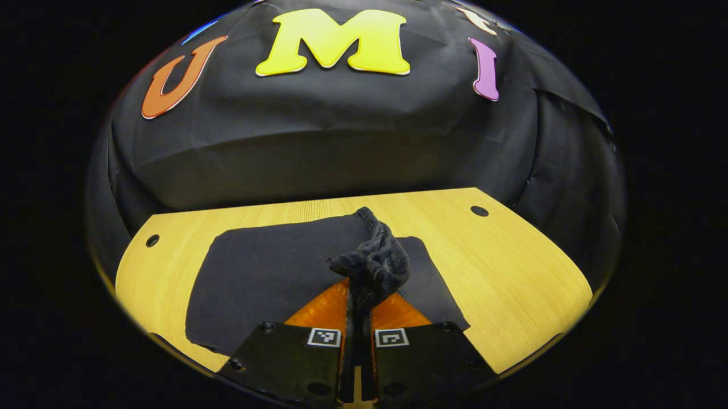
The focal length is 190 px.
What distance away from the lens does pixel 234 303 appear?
12.9 cm

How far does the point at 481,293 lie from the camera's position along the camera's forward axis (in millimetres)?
198

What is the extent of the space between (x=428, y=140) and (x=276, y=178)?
0.41 m

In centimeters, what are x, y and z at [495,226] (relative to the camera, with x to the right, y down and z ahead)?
(32.3, 5.3, 35.6)

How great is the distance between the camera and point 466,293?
0.662 ft

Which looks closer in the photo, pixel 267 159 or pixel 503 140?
pixel 267 159

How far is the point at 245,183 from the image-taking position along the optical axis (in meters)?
0.38

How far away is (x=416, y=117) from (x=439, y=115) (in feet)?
0.25

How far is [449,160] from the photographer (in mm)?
496

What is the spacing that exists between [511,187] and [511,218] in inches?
17.78

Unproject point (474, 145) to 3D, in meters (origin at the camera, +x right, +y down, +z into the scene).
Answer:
(0.365, -0.233, 0.483)

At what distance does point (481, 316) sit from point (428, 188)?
45.5 cm

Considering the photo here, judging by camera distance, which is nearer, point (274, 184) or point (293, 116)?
point (293, 116)

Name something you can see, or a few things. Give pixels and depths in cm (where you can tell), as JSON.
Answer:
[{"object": "black jeans", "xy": [267, 267]}, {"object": "wooden desk", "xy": [511, 273], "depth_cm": 22.3}]

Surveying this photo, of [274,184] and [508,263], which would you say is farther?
[274,184]

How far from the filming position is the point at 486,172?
1.875 feet

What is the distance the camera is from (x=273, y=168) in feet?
1.26

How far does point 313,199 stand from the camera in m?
0.47
